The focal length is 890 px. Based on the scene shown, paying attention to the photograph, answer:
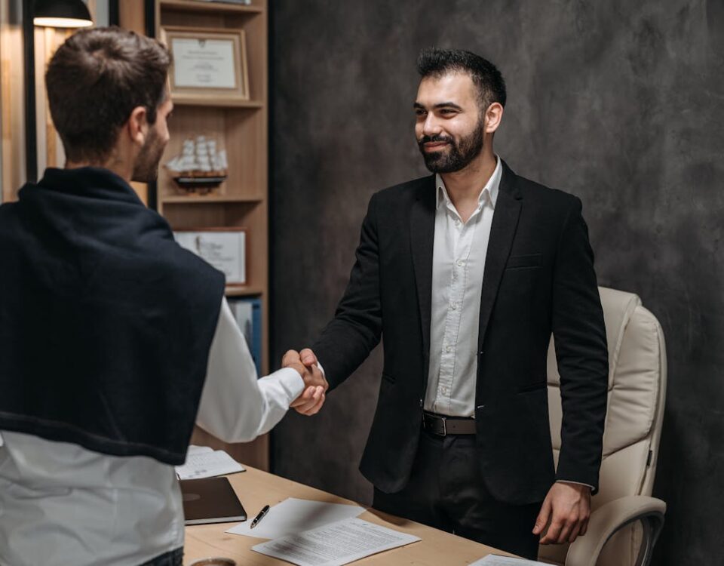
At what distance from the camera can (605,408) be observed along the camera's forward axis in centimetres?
217

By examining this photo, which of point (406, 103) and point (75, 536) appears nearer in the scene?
point (75, 536)

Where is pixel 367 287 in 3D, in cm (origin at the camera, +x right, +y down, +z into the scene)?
(2, 1, 241)

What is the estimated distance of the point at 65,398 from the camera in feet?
4.20

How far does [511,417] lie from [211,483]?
76 cm

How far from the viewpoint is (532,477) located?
218cm

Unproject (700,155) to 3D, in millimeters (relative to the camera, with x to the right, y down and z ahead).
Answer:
(957, -362, 2531)

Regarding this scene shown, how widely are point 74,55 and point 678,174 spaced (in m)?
1.85

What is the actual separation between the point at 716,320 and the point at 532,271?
0.68 meters

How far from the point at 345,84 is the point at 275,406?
2473mm

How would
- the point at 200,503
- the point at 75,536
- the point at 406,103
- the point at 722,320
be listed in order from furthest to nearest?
the point at 406,103 → the point at 722,320 → the point at 200,503 → the point at 75,536

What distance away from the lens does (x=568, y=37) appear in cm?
290

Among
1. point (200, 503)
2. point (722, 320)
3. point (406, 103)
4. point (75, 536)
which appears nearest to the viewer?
point (75, 536)

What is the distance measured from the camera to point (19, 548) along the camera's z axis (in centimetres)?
130

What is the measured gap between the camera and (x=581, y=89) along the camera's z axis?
2871 mm

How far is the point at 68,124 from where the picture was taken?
1.32m

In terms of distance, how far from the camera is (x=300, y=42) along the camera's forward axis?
4.03 m

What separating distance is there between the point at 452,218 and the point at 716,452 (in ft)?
3.39

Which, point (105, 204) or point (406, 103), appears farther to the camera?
point (406, 103)

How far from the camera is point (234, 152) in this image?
416 cm

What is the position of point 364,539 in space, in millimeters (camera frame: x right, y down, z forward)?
(6, 539, 1878)

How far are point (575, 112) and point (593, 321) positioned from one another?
992 millimetres
